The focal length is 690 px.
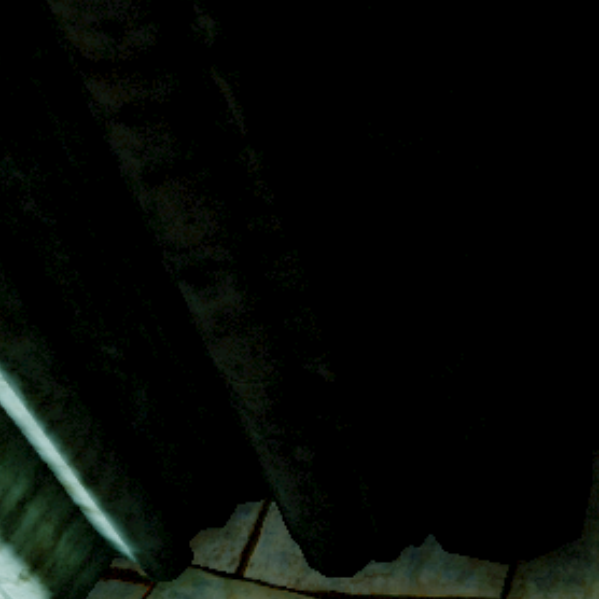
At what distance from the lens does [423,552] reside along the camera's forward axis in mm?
1471

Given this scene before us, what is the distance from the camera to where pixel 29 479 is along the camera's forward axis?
4.98ft

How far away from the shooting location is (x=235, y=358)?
45.8 inches

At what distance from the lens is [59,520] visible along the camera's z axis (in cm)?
158

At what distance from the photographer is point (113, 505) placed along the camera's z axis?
1460mm

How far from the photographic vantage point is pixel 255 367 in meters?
1.17

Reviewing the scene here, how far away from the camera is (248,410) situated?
1239mm

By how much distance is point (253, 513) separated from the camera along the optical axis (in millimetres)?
1715

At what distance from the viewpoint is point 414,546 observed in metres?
1.49
